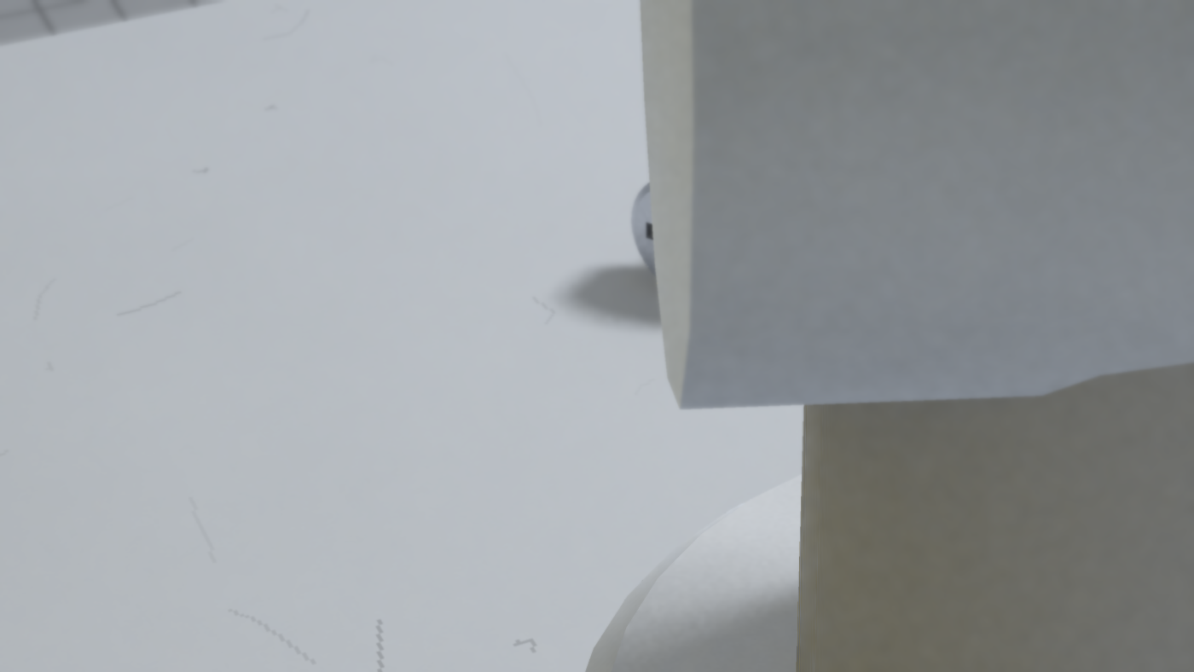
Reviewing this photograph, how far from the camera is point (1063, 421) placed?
0.21 m

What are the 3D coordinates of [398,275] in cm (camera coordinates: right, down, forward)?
(-3.3, -1.0, 41.9)

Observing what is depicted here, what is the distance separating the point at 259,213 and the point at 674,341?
0.23 meters

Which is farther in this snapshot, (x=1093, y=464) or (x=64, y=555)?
(x=64, y=555)

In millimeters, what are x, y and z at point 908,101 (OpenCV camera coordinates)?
(22, -17, 178)

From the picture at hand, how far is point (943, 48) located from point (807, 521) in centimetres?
9.0

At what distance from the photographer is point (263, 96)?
0.47 metres

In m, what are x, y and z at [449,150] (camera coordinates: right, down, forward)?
(-0.027, -0.034, 0.455)

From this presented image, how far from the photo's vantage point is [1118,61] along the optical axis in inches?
6.98

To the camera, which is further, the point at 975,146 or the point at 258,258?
the point at 258,258

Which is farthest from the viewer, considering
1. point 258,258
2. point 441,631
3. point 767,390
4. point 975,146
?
point 258,258

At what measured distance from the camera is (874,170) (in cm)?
18.2

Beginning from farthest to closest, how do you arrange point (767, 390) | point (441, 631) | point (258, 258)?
point (258, 258) > point (441, 631) > point (767, 390)

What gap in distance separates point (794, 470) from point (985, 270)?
183mm

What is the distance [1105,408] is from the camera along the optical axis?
0.21 m

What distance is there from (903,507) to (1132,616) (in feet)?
0.07

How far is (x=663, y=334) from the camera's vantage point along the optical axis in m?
0.23

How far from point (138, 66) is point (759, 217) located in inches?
12.62

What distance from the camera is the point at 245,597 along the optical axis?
348 mm

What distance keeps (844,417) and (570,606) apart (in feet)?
0.38

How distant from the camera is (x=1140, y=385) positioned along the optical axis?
0.21 meters

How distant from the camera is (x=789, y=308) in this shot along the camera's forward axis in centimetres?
19.1
